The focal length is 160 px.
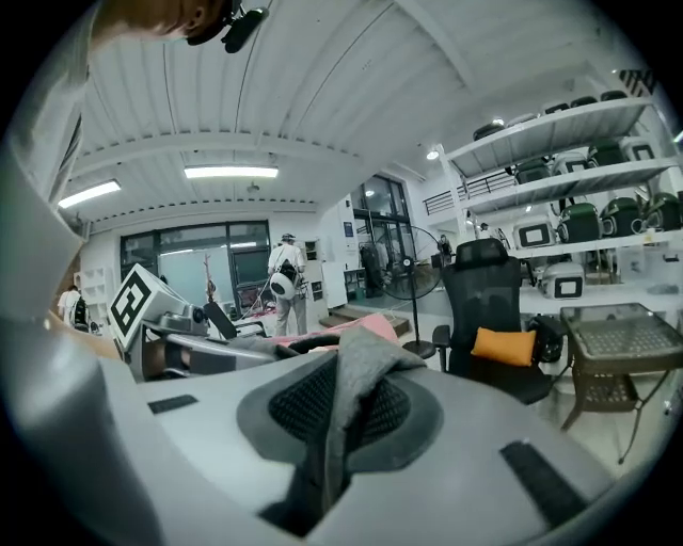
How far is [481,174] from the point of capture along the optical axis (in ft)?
3.978

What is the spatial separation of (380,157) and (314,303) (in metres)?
3.065

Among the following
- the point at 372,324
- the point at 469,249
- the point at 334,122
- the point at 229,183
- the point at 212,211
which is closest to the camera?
the point at 372,324

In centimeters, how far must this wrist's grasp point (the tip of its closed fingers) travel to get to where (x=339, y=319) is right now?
326.8

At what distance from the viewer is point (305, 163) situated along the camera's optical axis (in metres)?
2.338

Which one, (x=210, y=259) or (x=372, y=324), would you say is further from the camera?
(x=210, y=259)

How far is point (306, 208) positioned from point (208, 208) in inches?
88.83

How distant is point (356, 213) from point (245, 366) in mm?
5356

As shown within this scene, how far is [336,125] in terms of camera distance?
1630mm

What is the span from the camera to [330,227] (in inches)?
168.78

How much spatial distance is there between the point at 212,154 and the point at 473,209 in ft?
10.175

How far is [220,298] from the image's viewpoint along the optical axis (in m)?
2.987

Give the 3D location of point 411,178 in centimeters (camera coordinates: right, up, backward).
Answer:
(320.5, 449.8, -679.8)

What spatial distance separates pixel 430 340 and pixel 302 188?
3.571 metres

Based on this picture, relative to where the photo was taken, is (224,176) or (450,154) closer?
(450,154)

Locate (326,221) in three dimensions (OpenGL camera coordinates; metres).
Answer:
(-0.501, 1.378, -4.235)

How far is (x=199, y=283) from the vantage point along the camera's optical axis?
280.1 cm

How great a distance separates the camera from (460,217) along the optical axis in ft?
3.450

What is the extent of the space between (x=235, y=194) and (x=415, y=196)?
7.316m

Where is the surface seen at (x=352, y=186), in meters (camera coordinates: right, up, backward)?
(0.157, 1.666, -2.901)

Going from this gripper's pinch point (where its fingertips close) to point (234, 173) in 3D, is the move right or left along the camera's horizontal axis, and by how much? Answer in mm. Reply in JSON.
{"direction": "left", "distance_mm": 1415}

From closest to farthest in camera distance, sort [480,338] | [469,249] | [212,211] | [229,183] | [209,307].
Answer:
[480,338], [469,249], [209,307], [229,183], [212,211]

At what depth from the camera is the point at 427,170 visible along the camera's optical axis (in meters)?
6.190

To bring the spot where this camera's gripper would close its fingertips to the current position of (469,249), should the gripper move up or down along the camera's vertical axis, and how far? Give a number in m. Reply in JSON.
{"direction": "up", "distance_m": 0.206}

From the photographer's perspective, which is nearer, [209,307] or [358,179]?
[209,307]

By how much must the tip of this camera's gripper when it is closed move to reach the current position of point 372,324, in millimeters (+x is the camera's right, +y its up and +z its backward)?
(127, -170, -554)

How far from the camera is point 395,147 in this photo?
1886 millimetres
